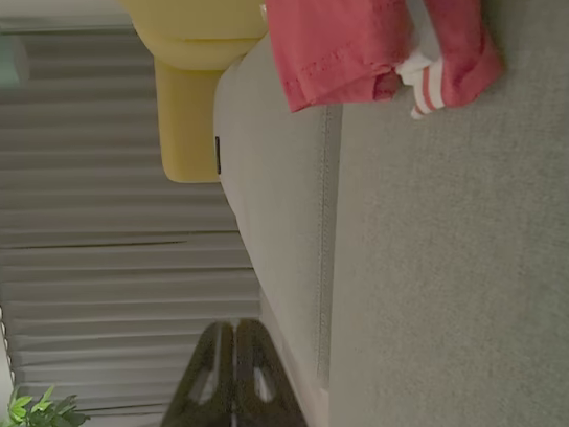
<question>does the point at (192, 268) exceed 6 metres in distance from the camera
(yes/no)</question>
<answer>no</answer>
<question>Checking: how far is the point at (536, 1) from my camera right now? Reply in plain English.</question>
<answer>It's roughly 0.180 metres from the lens.</answer>
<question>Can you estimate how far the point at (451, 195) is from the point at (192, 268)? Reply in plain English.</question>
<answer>Somewhere around 3.899 metres.</answer>
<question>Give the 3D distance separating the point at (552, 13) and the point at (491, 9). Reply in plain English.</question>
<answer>I get 0.032 metres.</answer>
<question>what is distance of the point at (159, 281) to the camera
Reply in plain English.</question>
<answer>Around 3.990 metres.</answer>
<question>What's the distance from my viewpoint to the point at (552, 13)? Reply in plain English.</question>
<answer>Close to 0.172 metres.</answer>
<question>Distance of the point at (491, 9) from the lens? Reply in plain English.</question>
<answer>The camera is 0.201 metres from the point at (491, 9).</answer>
